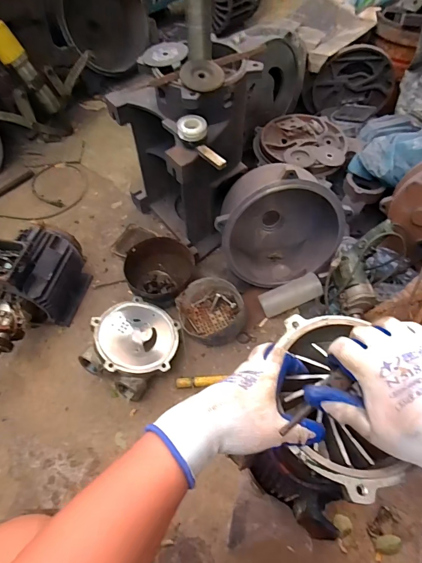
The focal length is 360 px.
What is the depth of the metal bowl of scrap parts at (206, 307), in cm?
95.5
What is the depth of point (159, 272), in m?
0.98
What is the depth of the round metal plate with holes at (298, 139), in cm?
117.7
